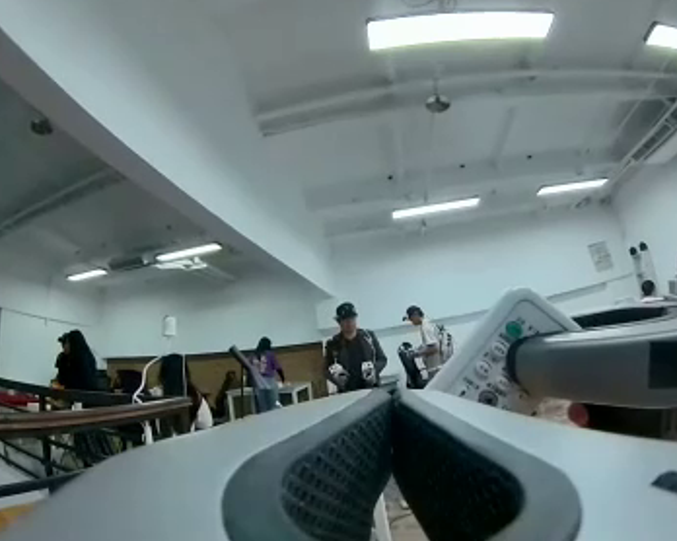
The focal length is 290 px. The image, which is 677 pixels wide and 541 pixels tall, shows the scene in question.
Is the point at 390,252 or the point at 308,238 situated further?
the point at 390,252

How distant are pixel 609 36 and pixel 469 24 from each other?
241.1 cm

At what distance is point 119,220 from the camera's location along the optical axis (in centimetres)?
439.3

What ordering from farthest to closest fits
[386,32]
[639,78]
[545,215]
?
[545,215] → [639,78] → [386,32]

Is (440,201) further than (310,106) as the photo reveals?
Yes

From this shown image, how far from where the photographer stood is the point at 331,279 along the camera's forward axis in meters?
5.643

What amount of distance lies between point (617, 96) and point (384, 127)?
3.251 meters

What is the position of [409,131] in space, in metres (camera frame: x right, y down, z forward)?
(0.869, -1.784, 3.419)

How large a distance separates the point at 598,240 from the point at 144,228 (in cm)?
887.2

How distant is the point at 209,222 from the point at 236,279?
4.068 m

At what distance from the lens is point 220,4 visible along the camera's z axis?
5.942 ft

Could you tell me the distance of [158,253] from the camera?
188.15 inches

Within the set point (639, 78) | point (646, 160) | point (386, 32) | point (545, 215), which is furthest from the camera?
point (545, 215)

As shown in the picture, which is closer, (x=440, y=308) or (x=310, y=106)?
(x=310, y=106)

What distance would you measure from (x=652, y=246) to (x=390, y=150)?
5711 mm

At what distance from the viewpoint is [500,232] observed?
5.237 meters

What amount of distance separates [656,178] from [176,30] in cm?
740.9

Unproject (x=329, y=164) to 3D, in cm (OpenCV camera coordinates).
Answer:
(-15.0, -149.0, 400.1)

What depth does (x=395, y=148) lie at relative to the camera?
3637mm

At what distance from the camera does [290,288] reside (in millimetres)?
5838

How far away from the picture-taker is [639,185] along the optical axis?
391.9 centimetres

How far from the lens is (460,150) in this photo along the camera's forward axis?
12.570 feet

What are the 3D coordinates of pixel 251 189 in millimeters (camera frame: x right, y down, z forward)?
(-841, -760, 2751)
